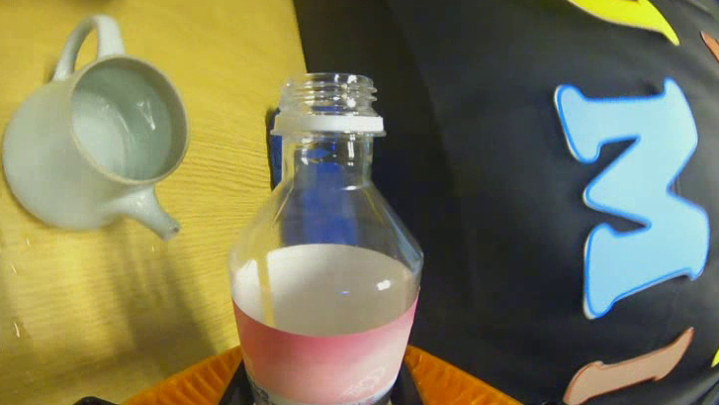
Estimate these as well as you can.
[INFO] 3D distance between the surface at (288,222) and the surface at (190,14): 13.4 inches
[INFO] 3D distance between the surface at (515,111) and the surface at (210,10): 16.4 inches
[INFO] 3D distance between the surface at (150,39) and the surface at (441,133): 14.3 inches
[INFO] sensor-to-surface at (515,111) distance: 14.6 inches
